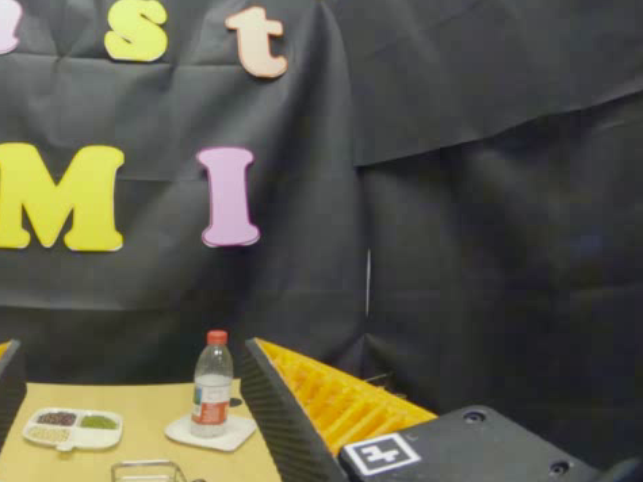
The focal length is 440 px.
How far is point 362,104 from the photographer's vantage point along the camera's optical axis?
130.8 cm

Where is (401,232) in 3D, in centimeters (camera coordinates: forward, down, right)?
(120.1, -1.9, 22.4)

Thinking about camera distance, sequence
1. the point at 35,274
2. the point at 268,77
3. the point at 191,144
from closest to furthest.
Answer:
the point at 35,274 < the point at 191,144 < the point at 268,77

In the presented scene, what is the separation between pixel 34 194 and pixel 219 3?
93.2 cm

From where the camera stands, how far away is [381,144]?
1258 mm

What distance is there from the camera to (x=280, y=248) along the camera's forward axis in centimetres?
120.9

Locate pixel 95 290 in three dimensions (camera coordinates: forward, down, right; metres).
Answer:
(0.949, 0.154, -0.527)

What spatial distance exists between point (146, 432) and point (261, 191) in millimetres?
777

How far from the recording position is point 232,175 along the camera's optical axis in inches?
45.44

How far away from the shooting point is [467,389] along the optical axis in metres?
0.969

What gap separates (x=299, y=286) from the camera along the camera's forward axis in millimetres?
1214

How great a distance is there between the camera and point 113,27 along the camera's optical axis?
1.015 m

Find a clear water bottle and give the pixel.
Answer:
(213, 386)

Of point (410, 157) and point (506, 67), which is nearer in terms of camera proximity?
point (506, 67)

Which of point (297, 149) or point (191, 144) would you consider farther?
point (297, 149)

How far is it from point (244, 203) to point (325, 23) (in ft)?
2.598

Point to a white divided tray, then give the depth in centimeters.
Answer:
[72, 428], 58.4 centimeters

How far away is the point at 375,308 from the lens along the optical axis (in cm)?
125.1

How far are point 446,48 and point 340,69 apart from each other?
1.351 ft
